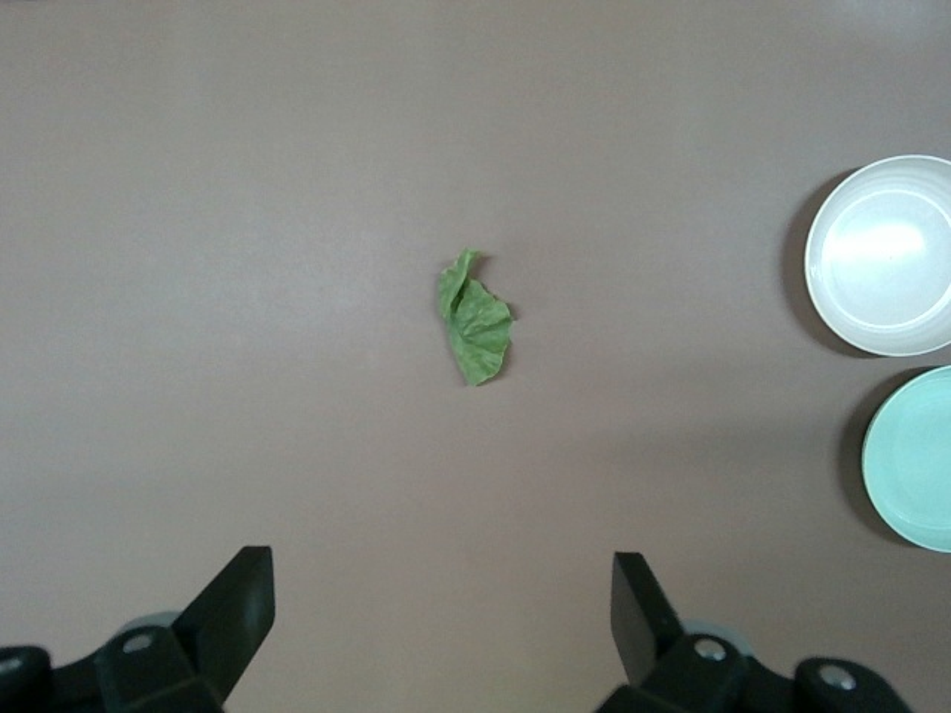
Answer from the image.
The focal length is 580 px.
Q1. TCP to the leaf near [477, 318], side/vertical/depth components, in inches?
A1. Right 0.3 inches, up 2.7 inches and forward 17.5 inches

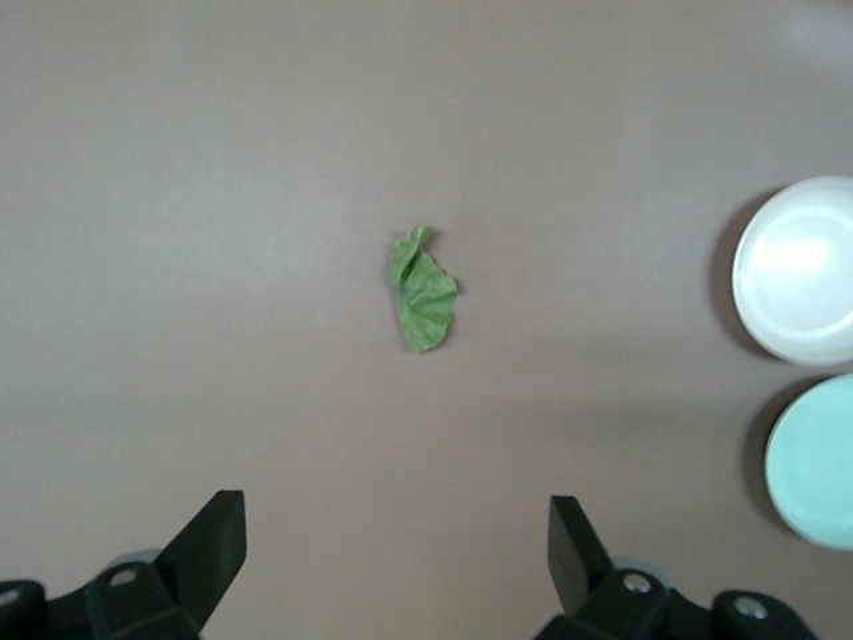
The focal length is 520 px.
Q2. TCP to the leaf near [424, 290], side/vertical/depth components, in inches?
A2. Right 0.1 inches, up 2.6 inches and forward 16.2 inches

